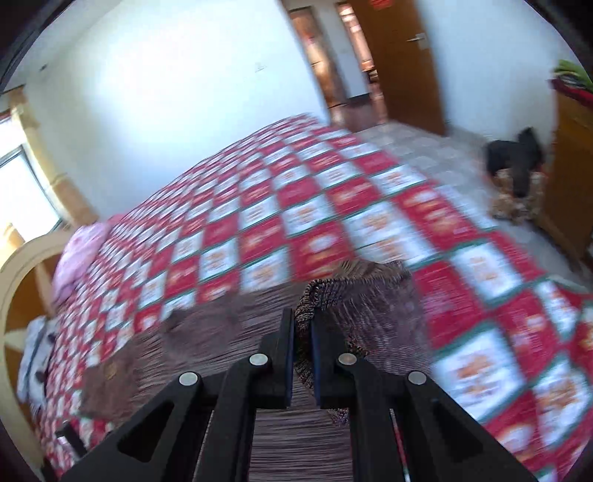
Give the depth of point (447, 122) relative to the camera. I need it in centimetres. Approximately 144.9 centimetres.
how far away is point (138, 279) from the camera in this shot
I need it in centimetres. Somewhere near 51.2 centimetres.
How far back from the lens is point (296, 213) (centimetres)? Looks like 42.1 centimetres.
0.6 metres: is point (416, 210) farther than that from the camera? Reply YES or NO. NO
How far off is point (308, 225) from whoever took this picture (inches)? That's 15.1 inches.
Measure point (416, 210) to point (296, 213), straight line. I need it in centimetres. 21.4 centimetres
